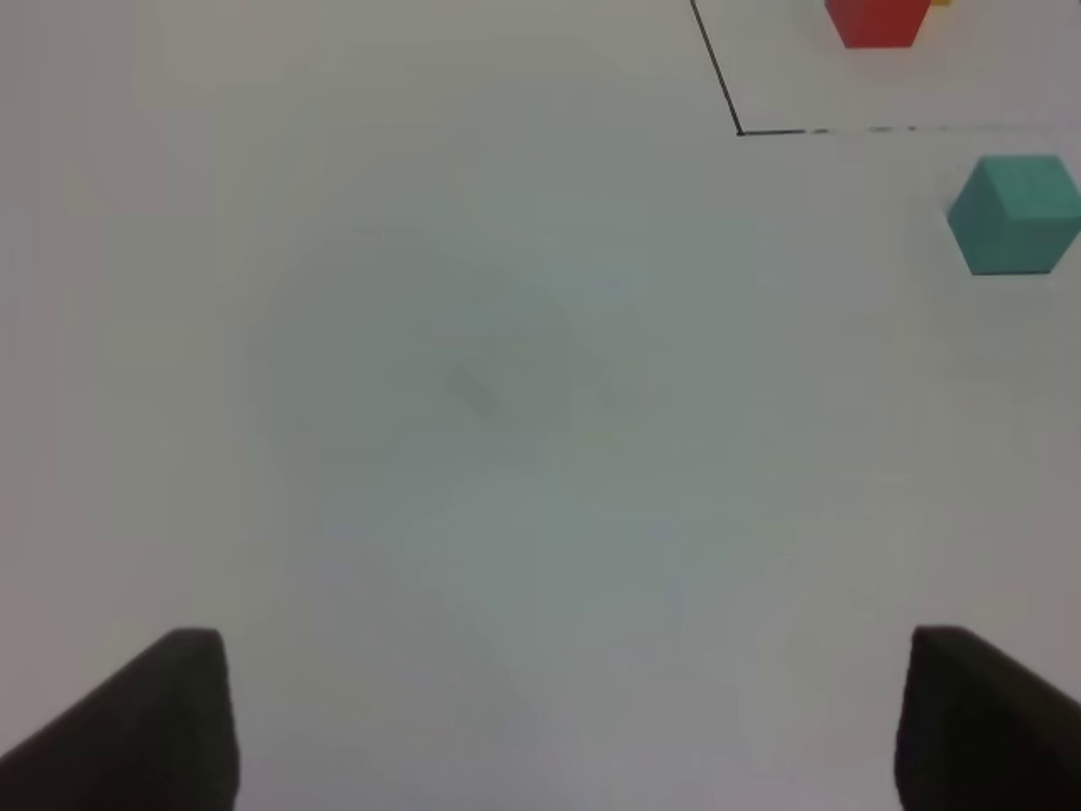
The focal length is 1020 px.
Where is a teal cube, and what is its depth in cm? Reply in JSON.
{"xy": [1015, 218], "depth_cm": 44.2}
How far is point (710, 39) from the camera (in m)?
0.56
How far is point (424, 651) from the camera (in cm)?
34.9
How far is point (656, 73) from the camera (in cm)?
53.8
